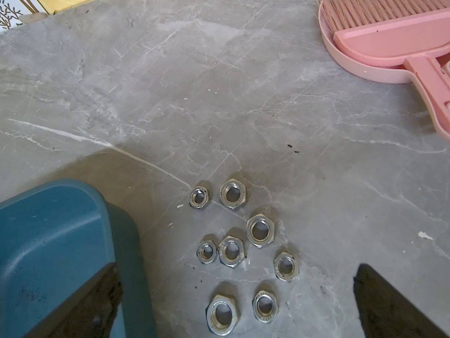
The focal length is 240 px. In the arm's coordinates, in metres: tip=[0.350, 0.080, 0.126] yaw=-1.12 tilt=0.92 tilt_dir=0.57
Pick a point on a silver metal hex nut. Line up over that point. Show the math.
Silver metal hex nut: at (265, 305)
Where the gripper would land: (257, 269)
Gap right in the picture ≈ 0.005 m
Gap up in the picture ≈ -0.024 m
Picture right, in the arm's axes = (cos(yaw), sin(yaw)) = (cos(-1.12), sin(-1.12)) = (0.436, -0.900)
Picture up, in the arm's axes = (-sin(yaw), cos(yaw)) = (0.900, 0.436)
Move = gap right × picture right + gap up × picture up = 0.005 × (0.436, -0.900) + (-0.024) × (0.900, 0.436) = (-0.019, -0.015) m
Target = tip + move = (0.350, 0.080) + (-0.019, -0.015) = (0.331, 0.065) m
Length of the move = √((-0.019)² + (-0.015)²) = 0.024 m
Lined up already (within 0.02 m)? 0.024 ≥ 0.02, so no
